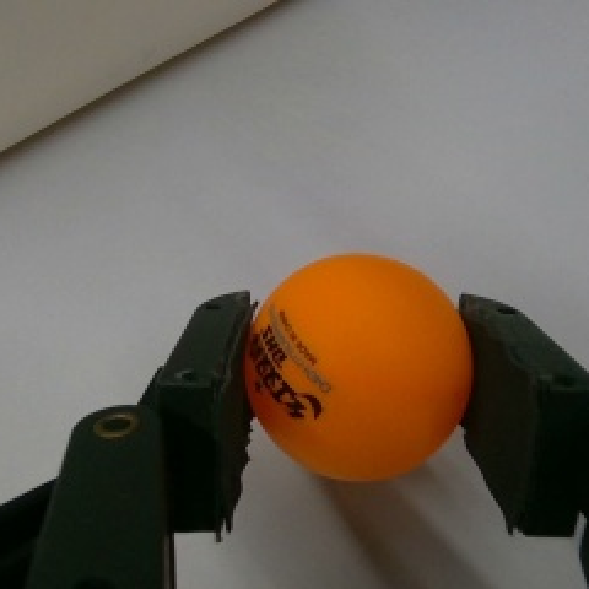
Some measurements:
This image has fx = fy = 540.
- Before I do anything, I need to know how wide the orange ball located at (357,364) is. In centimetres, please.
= 3
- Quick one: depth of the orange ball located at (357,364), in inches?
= 3
